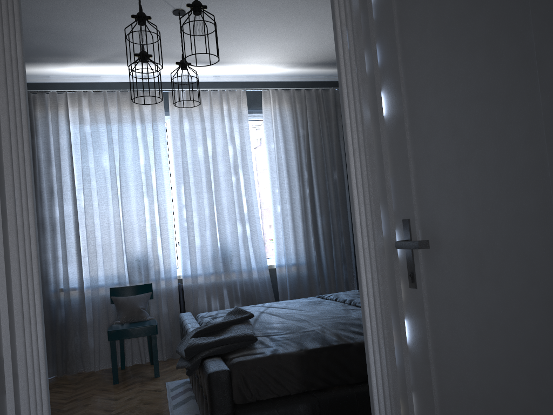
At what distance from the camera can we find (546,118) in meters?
0.93

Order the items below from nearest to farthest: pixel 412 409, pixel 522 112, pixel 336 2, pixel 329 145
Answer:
1. pixel 522 112
2. pixel 412 409
3. pixel 336 2
4. pixel 329 145

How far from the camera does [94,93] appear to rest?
4.85m

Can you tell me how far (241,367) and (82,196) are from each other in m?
3.11

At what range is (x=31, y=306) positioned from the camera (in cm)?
130

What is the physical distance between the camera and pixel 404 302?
1501 mm

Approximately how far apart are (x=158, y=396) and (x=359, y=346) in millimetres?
1934

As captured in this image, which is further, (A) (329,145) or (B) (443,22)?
(A) (329,145)

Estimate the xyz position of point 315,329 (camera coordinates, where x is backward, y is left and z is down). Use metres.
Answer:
(-2.75, -0.22, 0.66)

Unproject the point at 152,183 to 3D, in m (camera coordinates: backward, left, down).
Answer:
(-4.96, 1.28, -0.33)

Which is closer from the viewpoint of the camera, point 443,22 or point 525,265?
point 525,265

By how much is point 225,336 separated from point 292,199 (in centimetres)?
287

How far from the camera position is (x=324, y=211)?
539cm

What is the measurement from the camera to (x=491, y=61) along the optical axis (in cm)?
107

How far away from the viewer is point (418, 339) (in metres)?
1.44

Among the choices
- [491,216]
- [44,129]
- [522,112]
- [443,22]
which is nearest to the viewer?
[522,112]

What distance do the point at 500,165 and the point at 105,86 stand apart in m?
4.81

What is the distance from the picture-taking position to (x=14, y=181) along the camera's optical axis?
51.2 inches

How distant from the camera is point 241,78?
5471mm

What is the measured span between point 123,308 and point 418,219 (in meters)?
3.70

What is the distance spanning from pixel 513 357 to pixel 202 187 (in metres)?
4.25

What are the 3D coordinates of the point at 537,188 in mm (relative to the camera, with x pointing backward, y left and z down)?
(-973, -529, -55)

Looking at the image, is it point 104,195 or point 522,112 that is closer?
point 522,112
